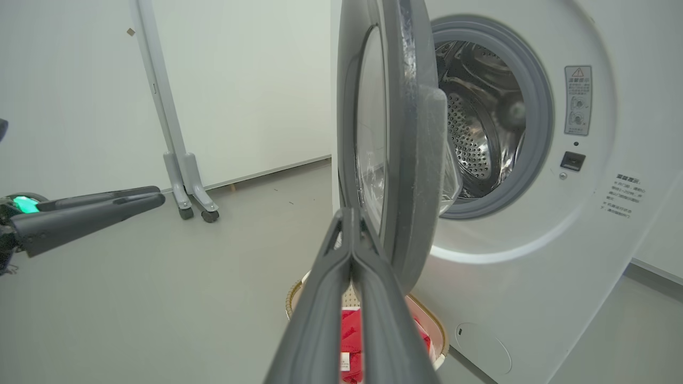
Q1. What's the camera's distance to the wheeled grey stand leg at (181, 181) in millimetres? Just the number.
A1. 1084

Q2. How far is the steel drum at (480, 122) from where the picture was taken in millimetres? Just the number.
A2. 355

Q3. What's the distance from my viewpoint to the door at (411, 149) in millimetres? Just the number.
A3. 143

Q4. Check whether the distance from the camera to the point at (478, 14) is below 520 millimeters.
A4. Yes

